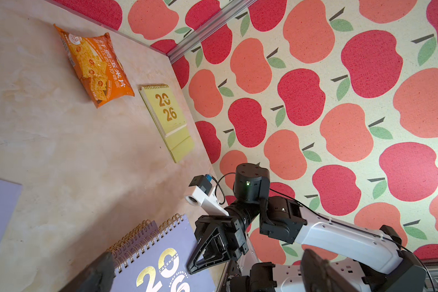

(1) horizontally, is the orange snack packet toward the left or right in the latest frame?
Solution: Left
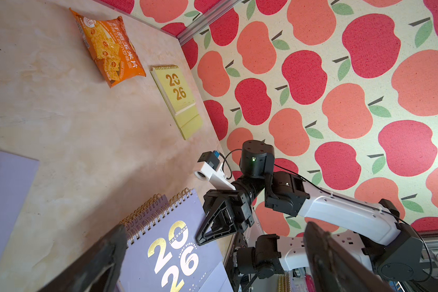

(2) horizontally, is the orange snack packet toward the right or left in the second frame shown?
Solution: Left
